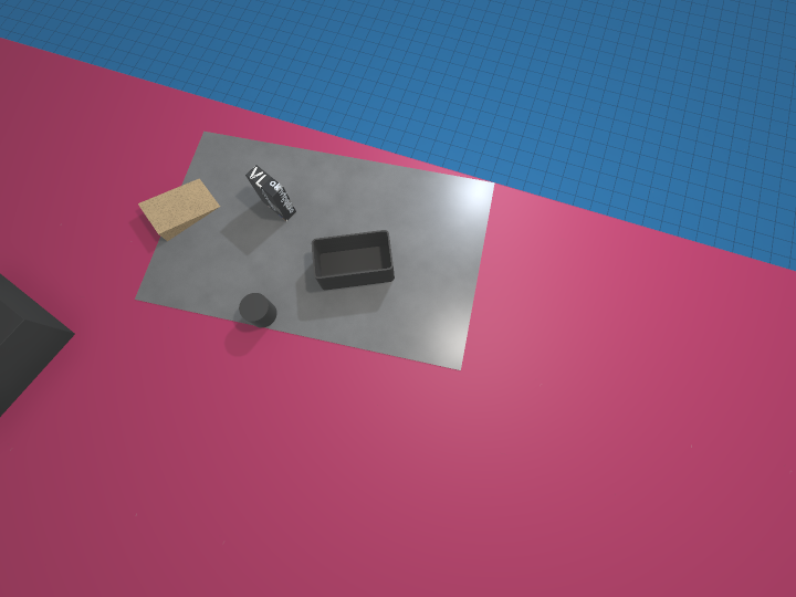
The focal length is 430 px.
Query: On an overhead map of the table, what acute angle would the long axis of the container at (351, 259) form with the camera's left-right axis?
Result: 7 deg
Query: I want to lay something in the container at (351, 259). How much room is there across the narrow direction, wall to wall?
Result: 4.3 centimetres
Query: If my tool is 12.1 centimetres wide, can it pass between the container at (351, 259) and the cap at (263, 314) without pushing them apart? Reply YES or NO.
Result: NO
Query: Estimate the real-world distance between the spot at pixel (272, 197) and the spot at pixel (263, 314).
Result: 12.7 centimetres
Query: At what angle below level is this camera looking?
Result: 73 deg
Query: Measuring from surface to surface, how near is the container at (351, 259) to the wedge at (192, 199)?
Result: 14.2 centimetres
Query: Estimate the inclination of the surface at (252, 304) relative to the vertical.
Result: 90 deg
